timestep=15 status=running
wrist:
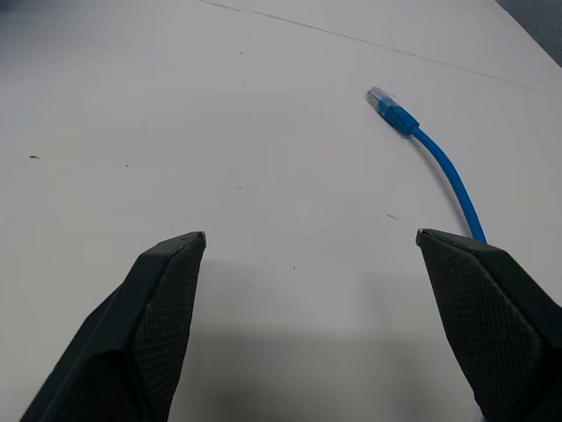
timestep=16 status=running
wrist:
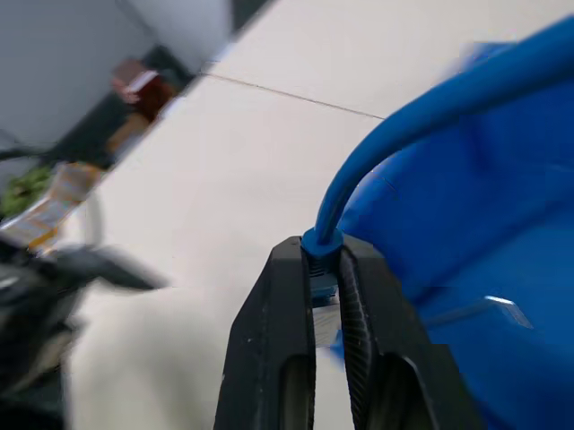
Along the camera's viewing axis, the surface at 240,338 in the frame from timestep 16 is 65 mm out.
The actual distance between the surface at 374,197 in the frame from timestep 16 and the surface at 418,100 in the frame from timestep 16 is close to 108 mm.
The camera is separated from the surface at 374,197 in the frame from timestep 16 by 161 mm.
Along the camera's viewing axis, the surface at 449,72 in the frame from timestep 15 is 279 mm out.
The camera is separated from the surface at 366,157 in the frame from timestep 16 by 65 mm.
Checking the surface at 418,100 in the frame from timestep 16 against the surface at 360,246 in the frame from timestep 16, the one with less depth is the surface at 418,100 in the frame from timestep 16.
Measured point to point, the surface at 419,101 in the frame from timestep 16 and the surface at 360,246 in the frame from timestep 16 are 40 mm apart.
